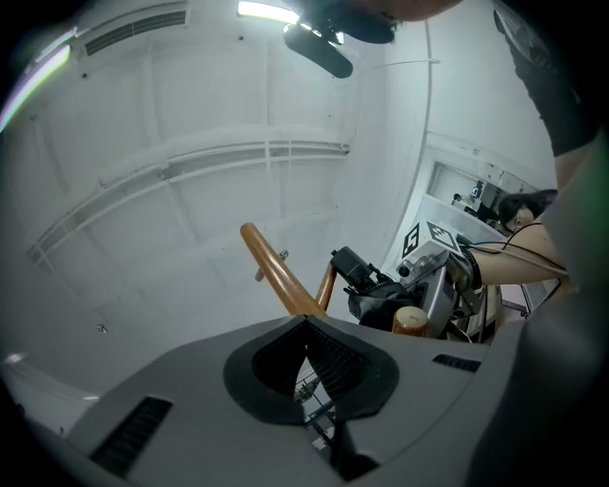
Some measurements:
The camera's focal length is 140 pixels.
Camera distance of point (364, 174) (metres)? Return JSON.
{"result_m": 2.22}
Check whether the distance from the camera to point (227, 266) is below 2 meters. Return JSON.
{"result": false}
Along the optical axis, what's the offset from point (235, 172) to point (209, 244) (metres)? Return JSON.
{"result_m": 0.32}
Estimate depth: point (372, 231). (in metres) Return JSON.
{"result_m": 2.49}
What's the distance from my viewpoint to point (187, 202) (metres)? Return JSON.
{"result_m": 1.52}
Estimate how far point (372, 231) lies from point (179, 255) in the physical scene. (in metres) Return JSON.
{"result_m": 3.20}
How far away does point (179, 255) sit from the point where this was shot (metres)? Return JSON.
{"result_m": 1.77}
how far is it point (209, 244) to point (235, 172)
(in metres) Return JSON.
{"result_m": 1.16}
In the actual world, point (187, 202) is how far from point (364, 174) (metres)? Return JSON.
{"result_m": 2.70}
